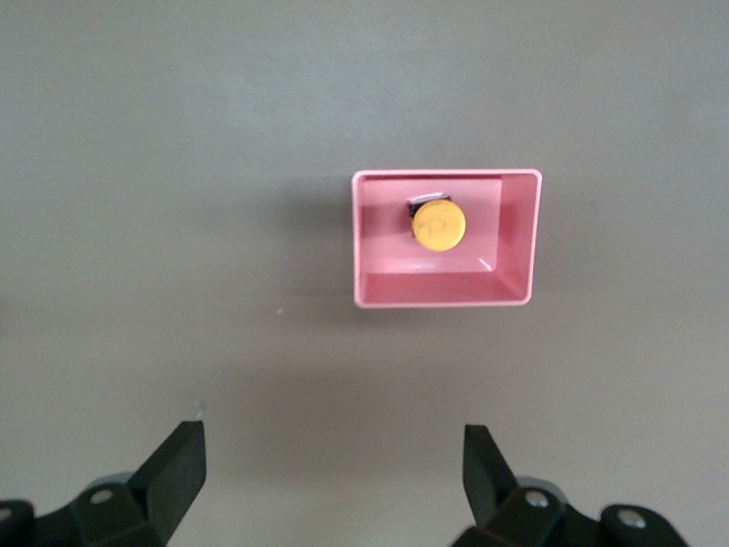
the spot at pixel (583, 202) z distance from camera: 0.41 metres
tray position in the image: (377, 245)
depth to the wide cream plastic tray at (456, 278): Not visible
